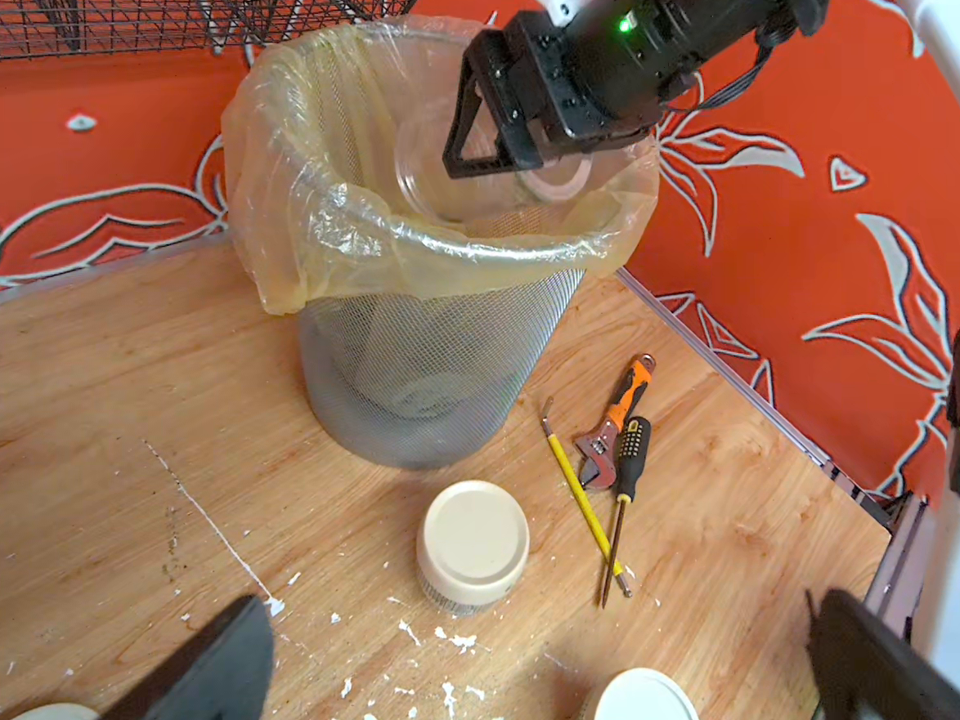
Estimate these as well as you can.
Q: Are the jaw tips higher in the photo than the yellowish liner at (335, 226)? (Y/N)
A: N.
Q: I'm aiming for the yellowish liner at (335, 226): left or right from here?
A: Left, no doubt.
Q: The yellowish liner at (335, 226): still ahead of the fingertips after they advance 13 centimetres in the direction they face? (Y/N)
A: Y
